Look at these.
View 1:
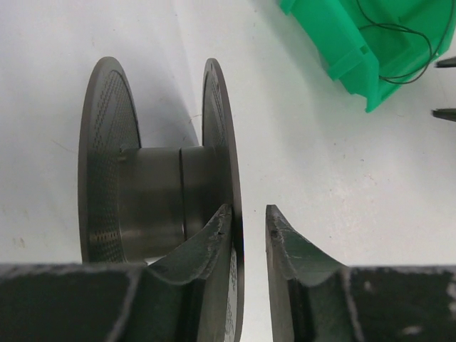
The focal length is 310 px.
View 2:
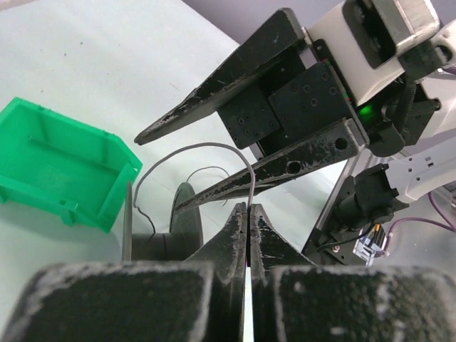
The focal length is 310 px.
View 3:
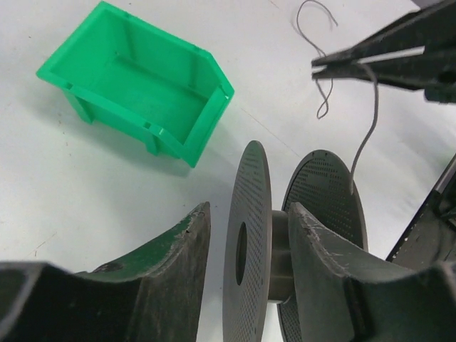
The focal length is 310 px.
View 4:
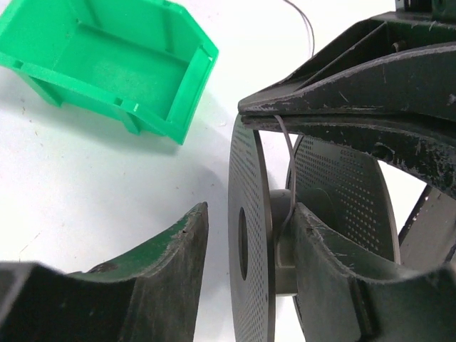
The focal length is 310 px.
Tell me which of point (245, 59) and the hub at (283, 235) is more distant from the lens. point (245, 59)
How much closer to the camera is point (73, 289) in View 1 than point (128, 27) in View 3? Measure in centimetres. 33.5 centimeters
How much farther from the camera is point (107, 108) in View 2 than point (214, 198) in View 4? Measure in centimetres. 22.0 centimeters
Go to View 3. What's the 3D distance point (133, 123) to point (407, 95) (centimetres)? about 43.6 centimeters
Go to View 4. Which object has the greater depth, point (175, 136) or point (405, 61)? point (175, 136)
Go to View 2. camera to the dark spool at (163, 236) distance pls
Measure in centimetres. about 34.5 centimeters
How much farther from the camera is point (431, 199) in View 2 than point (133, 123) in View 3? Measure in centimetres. 39.6 centimeters
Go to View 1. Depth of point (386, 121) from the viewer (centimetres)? about 34.3 centimeters
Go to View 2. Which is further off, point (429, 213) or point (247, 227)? point (429, 213)
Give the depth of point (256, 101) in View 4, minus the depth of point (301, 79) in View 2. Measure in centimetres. -3.7 centimeters
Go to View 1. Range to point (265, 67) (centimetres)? about 33.4 centimeters
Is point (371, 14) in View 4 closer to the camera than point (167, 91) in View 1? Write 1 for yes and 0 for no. 0
